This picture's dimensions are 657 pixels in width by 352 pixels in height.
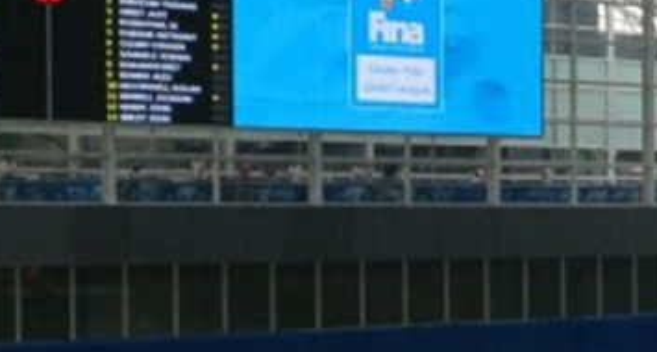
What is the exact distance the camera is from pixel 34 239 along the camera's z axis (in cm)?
3184

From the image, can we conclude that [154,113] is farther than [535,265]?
No

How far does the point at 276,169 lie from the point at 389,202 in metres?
2.51

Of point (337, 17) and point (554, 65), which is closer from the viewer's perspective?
point (337, 17)

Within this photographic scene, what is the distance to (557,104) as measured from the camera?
4062 cm

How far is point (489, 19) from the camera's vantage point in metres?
35.2

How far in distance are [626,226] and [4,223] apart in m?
14.5

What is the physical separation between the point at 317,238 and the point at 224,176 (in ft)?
7.72

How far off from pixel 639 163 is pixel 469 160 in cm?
461

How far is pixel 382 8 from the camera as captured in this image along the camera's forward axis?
33.9 m

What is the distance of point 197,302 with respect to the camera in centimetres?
3549

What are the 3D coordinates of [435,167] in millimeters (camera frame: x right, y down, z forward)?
(2315, -179, 38903)

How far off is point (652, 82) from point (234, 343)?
13730mm

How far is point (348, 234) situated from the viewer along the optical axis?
3526 centimetres

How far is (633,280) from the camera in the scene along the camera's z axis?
41613 mm

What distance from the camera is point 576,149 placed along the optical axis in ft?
133

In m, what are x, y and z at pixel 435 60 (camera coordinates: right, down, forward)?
(2.05, -2.21, 34.39)

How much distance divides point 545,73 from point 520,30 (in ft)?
9.72

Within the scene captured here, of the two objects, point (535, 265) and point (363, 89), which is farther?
point (535, 265)

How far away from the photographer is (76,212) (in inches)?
1268

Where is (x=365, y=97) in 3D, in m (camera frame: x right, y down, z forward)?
(0.69, -1.46, 33.50)
